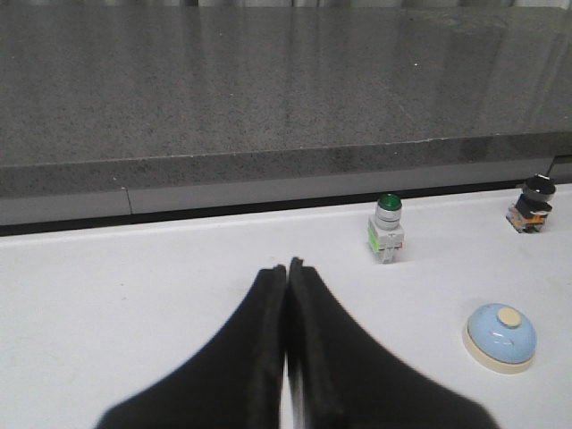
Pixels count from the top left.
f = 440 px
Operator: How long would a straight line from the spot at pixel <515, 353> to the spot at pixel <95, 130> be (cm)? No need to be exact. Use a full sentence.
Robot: The estimated distance from the spot at pixel <95, 130> to the spot at pixel <515, 353> is 50 centimetres.
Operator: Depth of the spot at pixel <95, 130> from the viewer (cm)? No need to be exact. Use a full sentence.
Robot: Measured from the camera, the spot at pixel <95, 130> is 53 centimetres away.
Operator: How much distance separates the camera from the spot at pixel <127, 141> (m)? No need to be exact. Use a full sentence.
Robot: In camera coordinates, the spot at pixel <127, 141> has a depth of 0.51 metres.
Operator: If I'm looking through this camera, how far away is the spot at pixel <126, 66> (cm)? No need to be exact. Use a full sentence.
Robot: From the viewpoint of this photo, the spot at pixel <126, 66> is 70 centimetres away.
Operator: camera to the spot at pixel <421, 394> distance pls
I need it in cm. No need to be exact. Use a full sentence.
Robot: The z-distance from the camera to the spot at pixel <421, 394> is 6 centimetres.
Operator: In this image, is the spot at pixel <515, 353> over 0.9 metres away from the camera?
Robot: no
